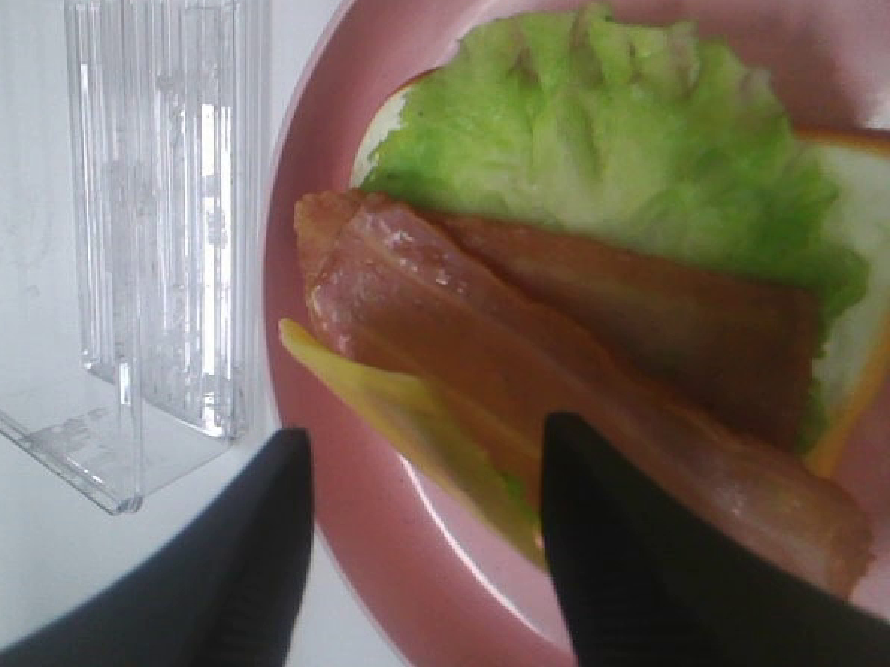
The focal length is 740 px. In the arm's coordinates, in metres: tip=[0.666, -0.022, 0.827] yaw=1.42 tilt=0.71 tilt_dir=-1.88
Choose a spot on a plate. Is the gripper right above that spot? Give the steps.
Plate: pixel (805, 14)
Going straight down, the gripper lands at: (555, 388)
Error right in the picture ≈ 0.030 m
Error up in the picture ≈ 0.074 m
Picture right, in the arm's axes = (cos(yaw), sin(yaw)) = (cos(1.42), sin(1.42)) = (0.150, 0.989)
Picture up, in the arm's axes = (-sin(yaw), cos(yaw)) = (-0.989, 0.150)
Move = error right × picture right + error up × picture up = 0.030 × (0.150, 0.989) + 0.074 × (-0.989, 0.150) = (-0.069, 0.041) m
Goal = tip + move = (0.666, -0.022) + (-0.069, 0.041) = (0.597, 0.019) m
Length of the move = √((-0.069)² + 0.041²) = 0.080 m
Lined up (within 0.02 m)? 0.080 ≥ 0.02, so no
